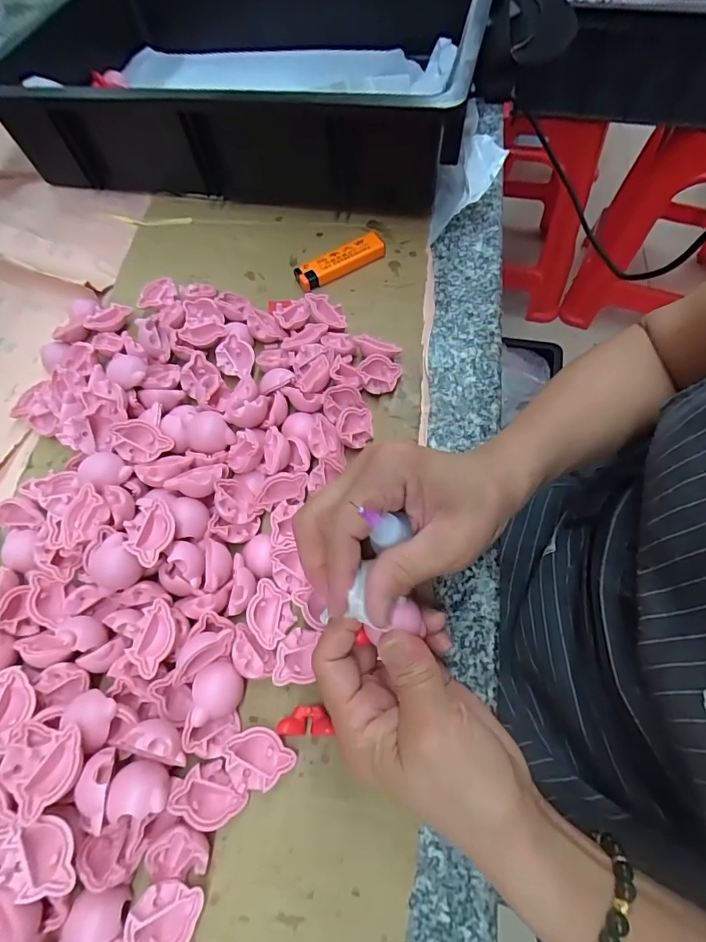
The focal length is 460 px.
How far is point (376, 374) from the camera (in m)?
0.33
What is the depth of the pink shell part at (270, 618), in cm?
26.6
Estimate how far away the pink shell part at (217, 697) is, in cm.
24.7
